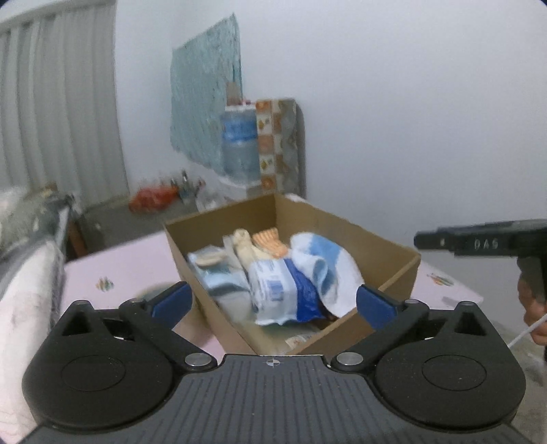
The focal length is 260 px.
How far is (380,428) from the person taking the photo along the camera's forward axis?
0.038 m

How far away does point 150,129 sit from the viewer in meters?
2.198

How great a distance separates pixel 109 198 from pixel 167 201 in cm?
87.5

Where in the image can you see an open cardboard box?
(392, 269)

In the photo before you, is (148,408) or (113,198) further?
(113,198)

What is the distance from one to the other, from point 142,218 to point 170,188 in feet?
1.370

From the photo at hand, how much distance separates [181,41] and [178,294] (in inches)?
105.86

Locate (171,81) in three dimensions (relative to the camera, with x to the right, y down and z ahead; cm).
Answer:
(-108.7, -152.0, 206.4)

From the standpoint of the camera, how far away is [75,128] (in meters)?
1.716

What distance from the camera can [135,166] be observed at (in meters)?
2.245

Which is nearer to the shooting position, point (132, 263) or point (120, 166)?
point (132, 263)

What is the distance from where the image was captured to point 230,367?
60mm

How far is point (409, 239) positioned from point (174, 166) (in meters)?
2.284

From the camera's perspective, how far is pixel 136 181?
2.296m

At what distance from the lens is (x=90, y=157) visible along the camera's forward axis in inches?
76.13

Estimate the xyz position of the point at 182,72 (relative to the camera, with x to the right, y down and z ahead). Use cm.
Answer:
(-91.3, -150.5, 191.4)

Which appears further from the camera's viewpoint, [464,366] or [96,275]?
[96,275]

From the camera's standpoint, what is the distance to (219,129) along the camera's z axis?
1.693m
